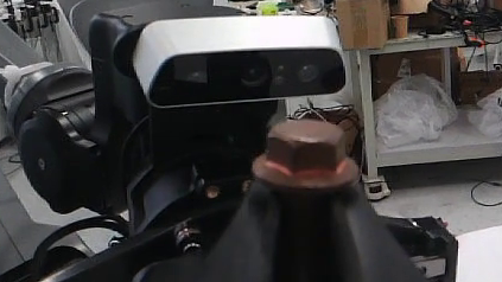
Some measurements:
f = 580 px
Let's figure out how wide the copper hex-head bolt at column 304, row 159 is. around 1.6 cm
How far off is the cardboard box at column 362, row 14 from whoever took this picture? around 208.5 cm
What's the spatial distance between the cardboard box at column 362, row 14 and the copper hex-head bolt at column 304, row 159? around 200.4 cm
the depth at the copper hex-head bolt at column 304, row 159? around 10.3 cm
